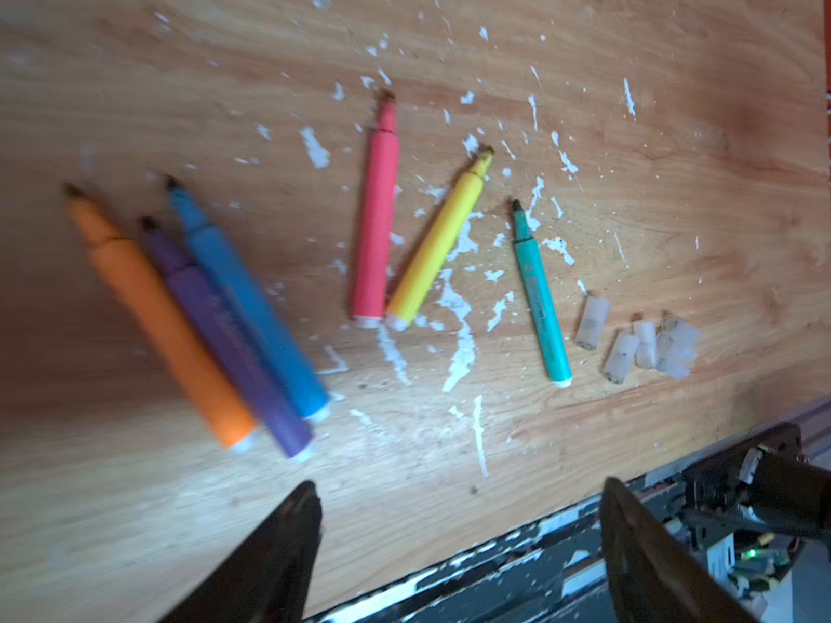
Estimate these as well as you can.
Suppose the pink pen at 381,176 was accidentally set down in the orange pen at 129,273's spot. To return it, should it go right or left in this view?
right
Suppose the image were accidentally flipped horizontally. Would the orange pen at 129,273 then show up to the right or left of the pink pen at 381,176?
right
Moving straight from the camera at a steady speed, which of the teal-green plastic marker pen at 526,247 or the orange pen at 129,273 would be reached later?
the teal-green plastic marker pen
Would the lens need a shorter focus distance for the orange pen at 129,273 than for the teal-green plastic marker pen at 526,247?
yes
